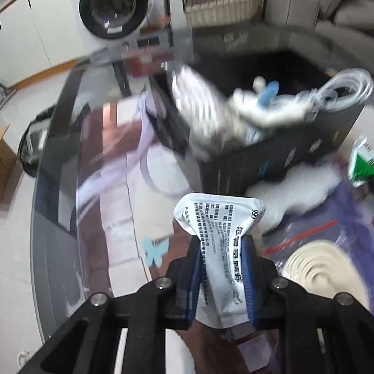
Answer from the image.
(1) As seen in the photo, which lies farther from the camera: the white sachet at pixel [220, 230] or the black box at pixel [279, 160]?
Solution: the black box
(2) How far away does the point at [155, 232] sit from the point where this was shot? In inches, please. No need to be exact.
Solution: roughly 7 in
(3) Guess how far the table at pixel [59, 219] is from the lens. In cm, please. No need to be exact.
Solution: roughly 20 cm
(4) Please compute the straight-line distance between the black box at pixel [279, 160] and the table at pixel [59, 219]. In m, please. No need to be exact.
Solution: roughly 0.22 m
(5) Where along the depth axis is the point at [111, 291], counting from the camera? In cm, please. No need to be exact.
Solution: roughly 16 cm
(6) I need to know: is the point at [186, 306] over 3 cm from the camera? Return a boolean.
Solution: true
